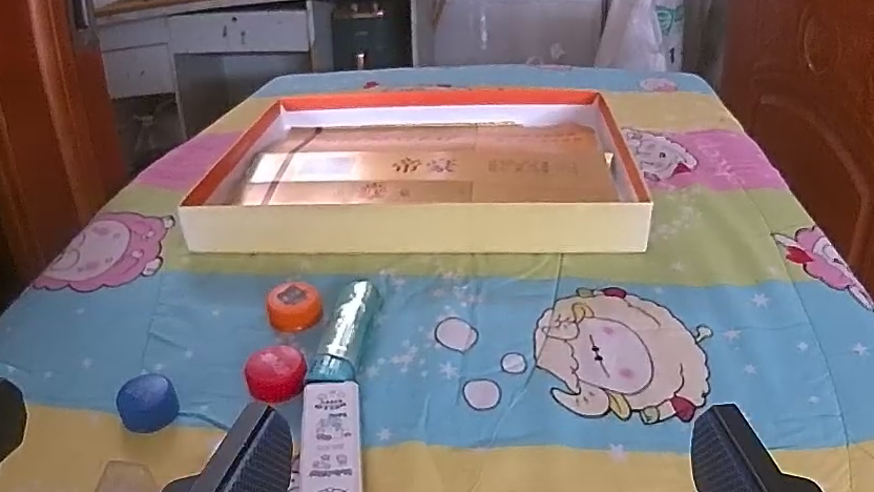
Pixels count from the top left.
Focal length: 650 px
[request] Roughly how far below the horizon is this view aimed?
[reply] 30 deg.
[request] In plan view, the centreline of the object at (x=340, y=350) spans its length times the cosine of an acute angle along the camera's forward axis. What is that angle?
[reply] 9 deg.
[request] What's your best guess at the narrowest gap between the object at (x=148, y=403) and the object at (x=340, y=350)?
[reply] 2.5 in.
